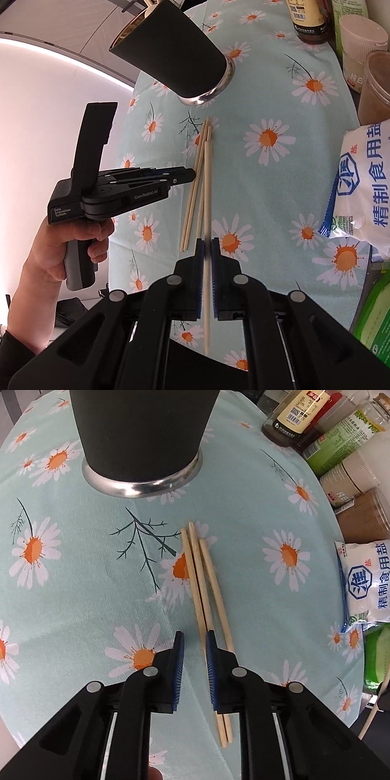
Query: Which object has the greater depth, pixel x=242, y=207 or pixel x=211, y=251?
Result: pixel x=242, y=207
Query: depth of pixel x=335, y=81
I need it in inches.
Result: 5.6
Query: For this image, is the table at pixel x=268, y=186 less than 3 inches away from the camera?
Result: no
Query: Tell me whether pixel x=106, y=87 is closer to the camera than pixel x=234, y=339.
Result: no
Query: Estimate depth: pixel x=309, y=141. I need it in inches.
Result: 6.6
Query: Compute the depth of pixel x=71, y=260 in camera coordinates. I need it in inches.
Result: 6.4
